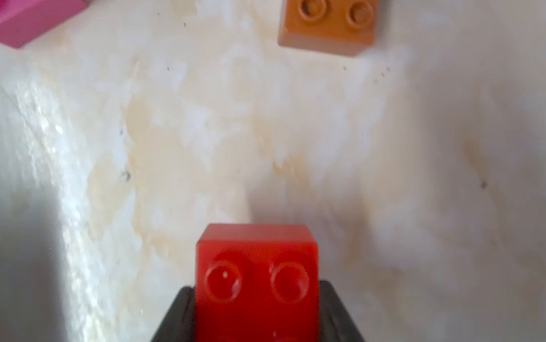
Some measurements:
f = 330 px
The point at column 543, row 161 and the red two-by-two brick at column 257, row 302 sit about 13.2 cm from each other.
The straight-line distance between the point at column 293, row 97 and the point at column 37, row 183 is 10.0 cm.
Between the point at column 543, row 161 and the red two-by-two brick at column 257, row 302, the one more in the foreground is the red two-by-two brick at column 257, row 302.
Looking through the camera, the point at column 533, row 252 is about 14.4 cm away.
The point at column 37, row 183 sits 12.1 cm from the camera.
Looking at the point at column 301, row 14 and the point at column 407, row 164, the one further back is the point at column 407, row 164.
